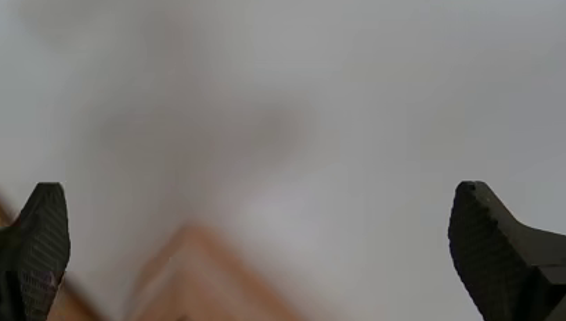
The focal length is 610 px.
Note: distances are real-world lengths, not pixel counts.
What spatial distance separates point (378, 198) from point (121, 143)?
15.8 centimetres

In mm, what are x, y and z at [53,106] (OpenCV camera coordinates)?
(-127, -30, 321)

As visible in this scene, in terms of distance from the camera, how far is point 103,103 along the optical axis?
0.328 metres

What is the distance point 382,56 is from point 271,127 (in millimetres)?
77

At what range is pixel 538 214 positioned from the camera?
15.53 inches

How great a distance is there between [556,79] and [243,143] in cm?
19.5

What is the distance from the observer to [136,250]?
342 mm

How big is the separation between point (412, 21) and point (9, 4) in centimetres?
22.8

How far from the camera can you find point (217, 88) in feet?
1.123

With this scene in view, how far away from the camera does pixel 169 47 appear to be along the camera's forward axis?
0.334m

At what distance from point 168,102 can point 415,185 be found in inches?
6.25

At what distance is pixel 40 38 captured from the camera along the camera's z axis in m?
0.316

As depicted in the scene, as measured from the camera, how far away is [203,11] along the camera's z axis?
13.23 inches

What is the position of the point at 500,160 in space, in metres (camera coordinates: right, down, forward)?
(0.130, 0.000, 0.385)

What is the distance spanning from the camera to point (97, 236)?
338mm

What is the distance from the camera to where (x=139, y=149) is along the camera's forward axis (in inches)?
13.30

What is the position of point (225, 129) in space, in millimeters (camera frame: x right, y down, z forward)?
(-34, -17, 347)

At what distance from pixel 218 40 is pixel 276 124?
0.058 meters
